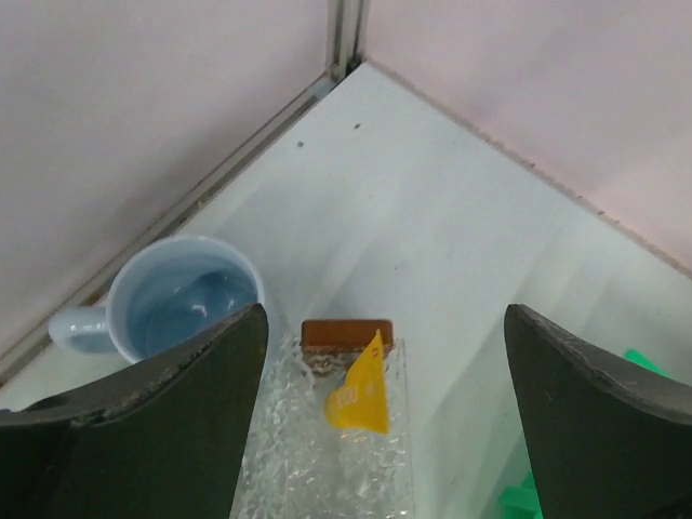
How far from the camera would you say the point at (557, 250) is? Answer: 427 mm
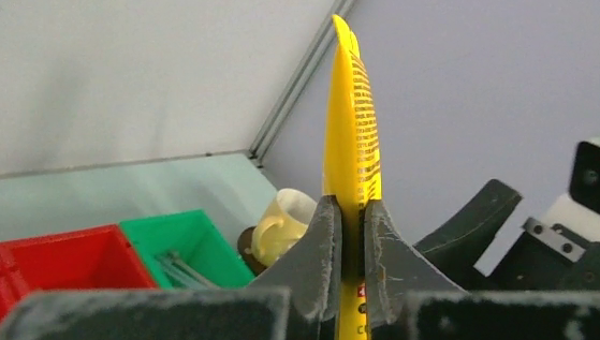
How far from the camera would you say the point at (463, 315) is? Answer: 32 mm
